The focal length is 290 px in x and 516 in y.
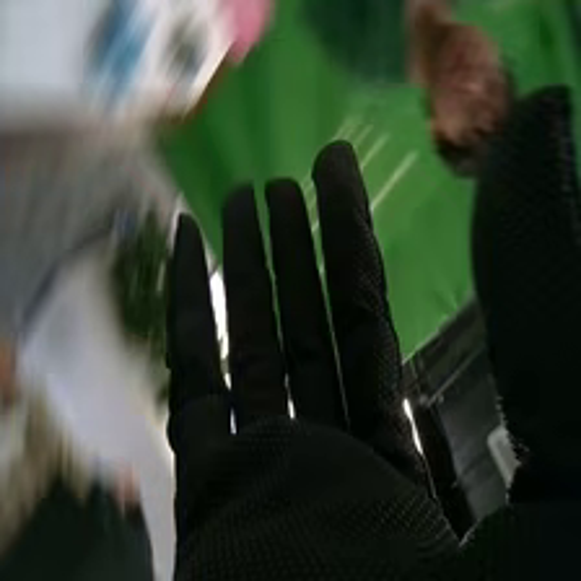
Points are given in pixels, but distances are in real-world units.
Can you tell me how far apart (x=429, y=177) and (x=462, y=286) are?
1.194 ft

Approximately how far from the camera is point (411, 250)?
56.44 inches

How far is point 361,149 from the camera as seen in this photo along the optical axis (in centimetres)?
135.8

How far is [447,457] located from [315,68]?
1.885 m

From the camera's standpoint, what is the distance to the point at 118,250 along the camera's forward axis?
2475 mm

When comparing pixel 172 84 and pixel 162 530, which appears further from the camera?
pixel 162 530

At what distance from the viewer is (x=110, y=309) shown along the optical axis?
2.459 m

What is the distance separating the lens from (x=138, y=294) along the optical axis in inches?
101.12

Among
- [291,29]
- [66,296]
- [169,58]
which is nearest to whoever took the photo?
[169,58]

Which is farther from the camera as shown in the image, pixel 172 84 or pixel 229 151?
pixel 229 151

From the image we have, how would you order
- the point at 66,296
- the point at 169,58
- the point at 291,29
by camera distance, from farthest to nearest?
1. the point at 66,296
2. the point at 291,29
3. the point at 169,58

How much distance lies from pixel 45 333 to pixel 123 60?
2.945 metres

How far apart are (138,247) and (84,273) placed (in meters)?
0.424

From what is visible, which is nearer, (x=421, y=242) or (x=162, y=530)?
(x=421, y=242)

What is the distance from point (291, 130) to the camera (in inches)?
53.40

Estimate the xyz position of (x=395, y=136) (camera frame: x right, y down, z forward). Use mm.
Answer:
(471, -395, 1346)

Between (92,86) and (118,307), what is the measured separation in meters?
2.651

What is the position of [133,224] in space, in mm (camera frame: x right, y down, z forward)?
(-1367, -310, 2496)

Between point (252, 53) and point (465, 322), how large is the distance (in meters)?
2.360

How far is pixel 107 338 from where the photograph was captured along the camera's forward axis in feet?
8.050

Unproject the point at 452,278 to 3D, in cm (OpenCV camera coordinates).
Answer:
(79.3, -2.7, 145.2)

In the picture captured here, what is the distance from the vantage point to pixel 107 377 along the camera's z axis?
2.482 meters

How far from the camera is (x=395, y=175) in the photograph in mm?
1378
